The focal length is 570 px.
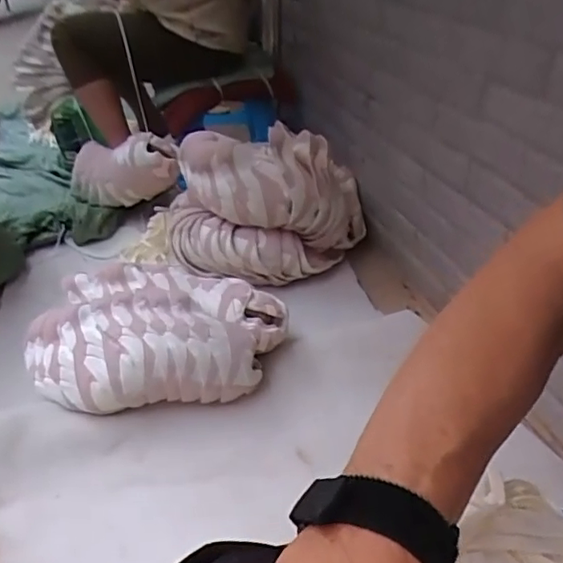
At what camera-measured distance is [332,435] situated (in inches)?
36.55

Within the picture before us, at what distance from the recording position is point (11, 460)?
2.854 ft

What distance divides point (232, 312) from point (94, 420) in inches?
11.31

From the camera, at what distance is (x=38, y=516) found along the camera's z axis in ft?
2.704

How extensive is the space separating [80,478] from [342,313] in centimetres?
56.9

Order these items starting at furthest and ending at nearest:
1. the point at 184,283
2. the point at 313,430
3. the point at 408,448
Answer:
the point at 184,283 > the point at 313,430 > the point at 408,448

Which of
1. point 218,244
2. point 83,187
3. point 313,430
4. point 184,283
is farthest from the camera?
point 83,187

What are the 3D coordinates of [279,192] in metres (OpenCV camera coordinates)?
(-0.004, -0.183, 1.159)

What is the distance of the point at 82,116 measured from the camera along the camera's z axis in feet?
5.825

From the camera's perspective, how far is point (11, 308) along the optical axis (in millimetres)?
1298

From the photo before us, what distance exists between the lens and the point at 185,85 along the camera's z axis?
169.9cm

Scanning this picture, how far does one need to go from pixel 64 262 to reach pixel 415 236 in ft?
2.916

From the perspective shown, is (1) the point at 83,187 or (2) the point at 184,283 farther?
(1) the point at 83,187

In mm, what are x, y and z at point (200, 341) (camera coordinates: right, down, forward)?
(-131, 96, 909)

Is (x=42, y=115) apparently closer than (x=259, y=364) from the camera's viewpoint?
No

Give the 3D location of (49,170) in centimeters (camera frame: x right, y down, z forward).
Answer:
(-79.5, -38.0, 194.1)

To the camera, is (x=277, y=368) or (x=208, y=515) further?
(x=277, y=368)

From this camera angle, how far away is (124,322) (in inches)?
37.30

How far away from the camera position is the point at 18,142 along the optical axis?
2290 millimetres

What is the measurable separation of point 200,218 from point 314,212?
284mm

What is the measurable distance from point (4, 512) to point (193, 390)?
321 mm

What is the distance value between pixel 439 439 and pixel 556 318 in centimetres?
9.4

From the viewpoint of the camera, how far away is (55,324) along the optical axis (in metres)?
1.017
